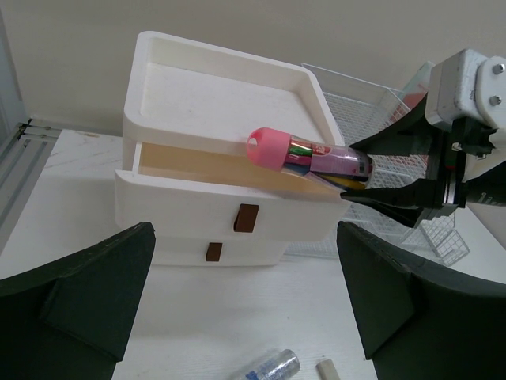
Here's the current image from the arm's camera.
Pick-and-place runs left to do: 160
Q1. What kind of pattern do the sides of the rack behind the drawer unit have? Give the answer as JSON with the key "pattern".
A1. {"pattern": "wire grid"}

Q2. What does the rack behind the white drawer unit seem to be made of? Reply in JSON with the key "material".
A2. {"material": "metal wire"}

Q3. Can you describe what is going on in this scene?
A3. A robot arm with a dark gripper is holding a bottle-like object with a pink end over a white drawer unit whose top drawer is open. The unit stands on a white surface with a wire rack behind it. A couple of other small items lie in front, and the black fingers of another gripper show at the lower left and right.

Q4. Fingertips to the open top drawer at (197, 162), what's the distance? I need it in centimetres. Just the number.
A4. 23.5

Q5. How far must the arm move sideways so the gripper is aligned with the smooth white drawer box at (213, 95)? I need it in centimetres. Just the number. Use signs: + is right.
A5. -5.0

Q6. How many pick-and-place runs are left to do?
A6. There are 160 pick-and-place runs left to do.

